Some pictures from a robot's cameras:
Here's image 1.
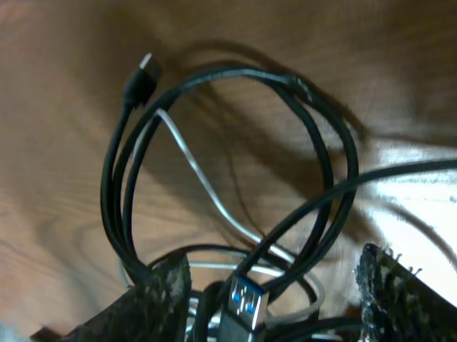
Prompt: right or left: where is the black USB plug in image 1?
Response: left

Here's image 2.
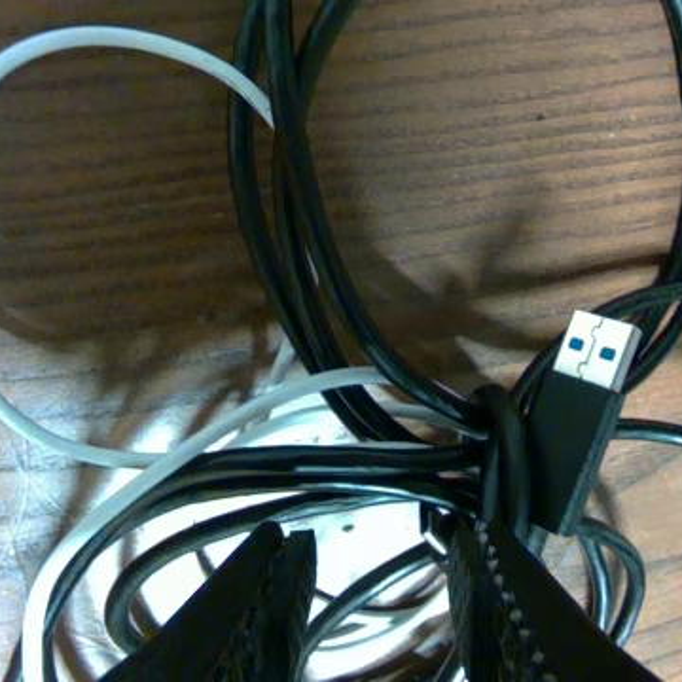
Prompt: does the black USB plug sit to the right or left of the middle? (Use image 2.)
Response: right

